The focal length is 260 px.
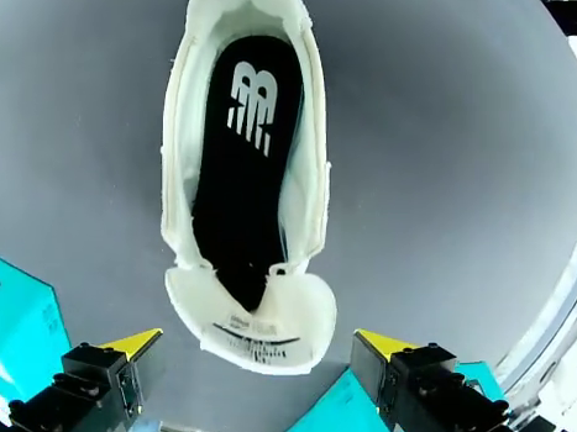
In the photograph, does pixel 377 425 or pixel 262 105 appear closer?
pixel 262 105

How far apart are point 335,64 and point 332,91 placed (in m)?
0.024

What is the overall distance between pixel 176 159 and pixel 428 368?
0.131 meters

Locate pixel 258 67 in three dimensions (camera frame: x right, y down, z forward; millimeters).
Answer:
(-16, -92, 141)

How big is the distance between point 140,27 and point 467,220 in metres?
0.371

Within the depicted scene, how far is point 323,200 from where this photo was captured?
12.3 centimetres

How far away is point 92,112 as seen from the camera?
0.566 feet

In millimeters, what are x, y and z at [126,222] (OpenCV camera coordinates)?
(-152, 4, 213)

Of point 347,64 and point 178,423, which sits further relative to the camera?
point 178,423

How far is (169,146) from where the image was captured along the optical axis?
110 millimetres

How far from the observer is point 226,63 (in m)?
0.140

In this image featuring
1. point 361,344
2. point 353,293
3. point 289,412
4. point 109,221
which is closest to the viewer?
point 361,344

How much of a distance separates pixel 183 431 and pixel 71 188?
9.128ft

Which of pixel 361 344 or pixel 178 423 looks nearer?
pixel 361 344

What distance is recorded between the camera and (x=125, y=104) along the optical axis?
17.5cm

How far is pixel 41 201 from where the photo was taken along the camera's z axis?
19.2cm

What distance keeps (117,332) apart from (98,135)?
0.250 metres

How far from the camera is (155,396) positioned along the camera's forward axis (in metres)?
0.326

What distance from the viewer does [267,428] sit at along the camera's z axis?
38.2cm

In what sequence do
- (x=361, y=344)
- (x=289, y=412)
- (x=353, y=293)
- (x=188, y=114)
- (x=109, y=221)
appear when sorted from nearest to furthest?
(x=361, y=344), (x=188, y=114), (x=109, y=221), (x=353, y=293), (x=289, y=412)

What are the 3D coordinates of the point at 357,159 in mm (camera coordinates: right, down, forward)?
(59, -48, 212)

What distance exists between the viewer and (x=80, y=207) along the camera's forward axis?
20.2 centimetres

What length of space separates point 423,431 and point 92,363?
9.6 cm
